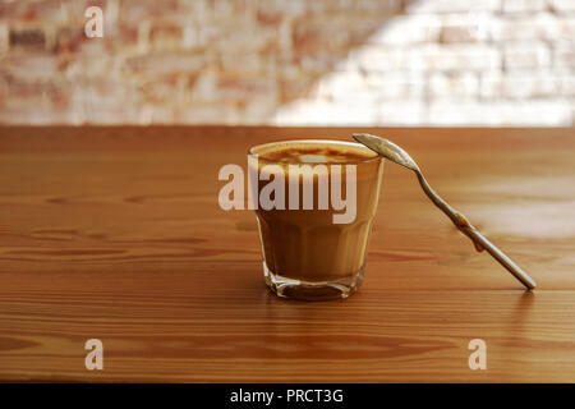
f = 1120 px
[request] Okay, and how long is the metal teaspoon?
A. 13.3 centimeters
B. 6.6 centimeters
C. 9.4 centimeters
[reply] A
[request] Can the hand, opened 6.8 centimeters, get around the glass of coffee near column 313, row 214?
A. Yes
B. No
[reply] B
[request] What's the depth to the metal teaspoon?
A. 41.3 centimeters
B. 63.0 centimeters
[reply] B
[request] What's the range from the camera to the glass of coffee near column 313, row 214?
A. 35.6 centimeters
B. 20.4 centimeters
C. 108.3 centimeters
D. 62.1 centimeters
[reply] D
